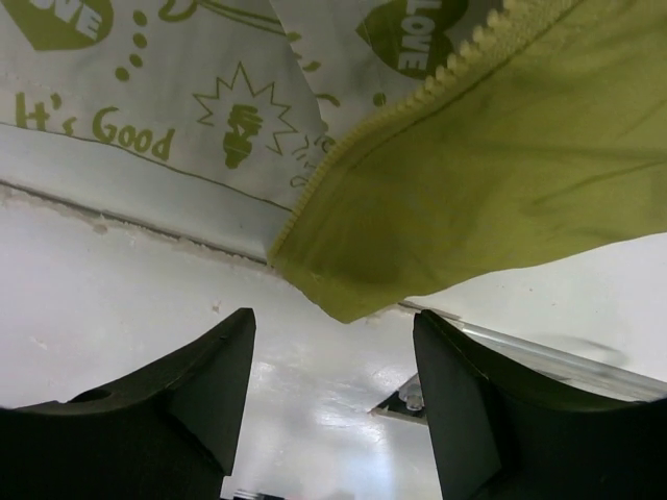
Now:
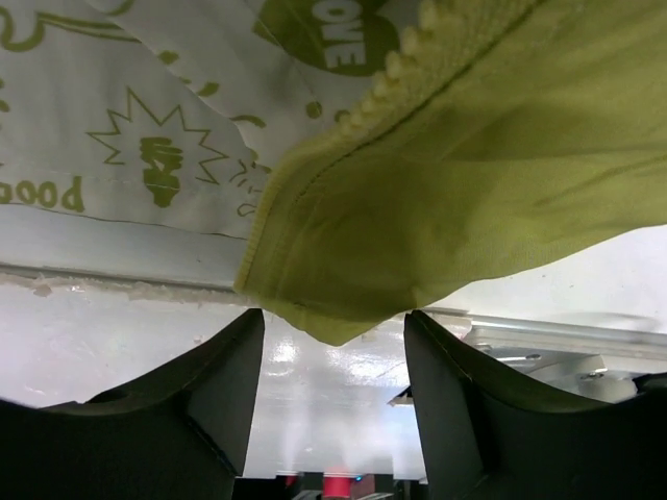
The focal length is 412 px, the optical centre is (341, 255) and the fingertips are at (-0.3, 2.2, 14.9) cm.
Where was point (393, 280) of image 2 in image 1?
[406, 262]
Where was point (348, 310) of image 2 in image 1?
[362, 287]
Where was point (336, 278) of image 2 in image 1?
[359, 255]
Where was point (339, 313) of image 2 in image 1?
[353, 289]
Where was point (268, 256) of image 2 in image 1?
[307, 225]
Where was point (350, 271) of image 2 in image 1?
[373, 249]
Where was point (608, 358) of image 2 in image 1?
[580, 383]
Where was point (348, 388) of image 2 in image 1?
[336, 387]
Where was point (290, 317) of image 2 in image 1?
[308, 289]
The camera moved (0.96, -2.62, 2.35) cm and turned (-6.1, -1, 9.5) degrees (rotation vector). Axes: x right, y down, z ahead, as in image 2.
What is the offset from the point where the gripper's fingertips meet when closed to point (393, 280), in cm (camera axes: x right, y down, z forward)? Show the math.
Match in image 1: (406, 262)
Lens distortion: small
Without the rotation = (406, 262) rotated by (6.1, 1, -9.5) degrees = (410, 207)
Parallax in y = 207 - 280 = -73 px
Pixels from centre = 207 - 255 = -48 px
Depth = (focal length * move down - pixels from centre * move ahead) / parallax = (412 * (-2.62) - (-48) * 2.35) / (-73) = (-1079.44 - (-112.8)) / (-73) = -966.64 / (-73) = 13.2 cm
Right of the camera = (x - centre x) * depth / focal length = (393 - 341) * 13.2 / 412 = 1.7 cm
Down from the camera = (y - centre y) * depth / focal length = (280 - 255) * 13.2 / 412 = 0.8 cm
From the fingertips = (right, down, depth) - fingertips = (1.7, 0.8, 13.2) - (-0.3, 2.2, 14.9) = (2.0, -1.4, -1.7) cm
Between the fingers? no
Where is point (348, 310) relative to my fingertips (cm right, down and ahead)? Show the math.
Match in image 1: (362, 287)
Lens distortion: small
Without the rotation = (362, 287) rotated by (6.1, 1, -9.5) degrees = (371, 239)
Parallax in y = 239 - 310 = -71 px
Pixels from centre = 239 - 255 = -16 px
Depth = (focal length * move down - pixels from centre * move ahead) / parallax = (412 * (-2.62) - (-16) * 2.35) / (-71) = (-1079.44 - (-37.6)) / (-71) = -1041.84 / (-71) = 14.7 cm
Right of the camera = (x - centre x) * depth / focal length = (348 - 341) * 14.7 / 412 = 0.2 cm
Down from the camera = (y - centre y) * depth / focal length = (310 - 255) * 14.7 / 412 = 2.0 cm
From the fingertips = (right, down, depth) - fingertips = (0.2, 2.0, 14.7) - (-0.3, 2.2, 14.9) = (0.5, -0.2, -0.2) cm
Between the fingers? yes
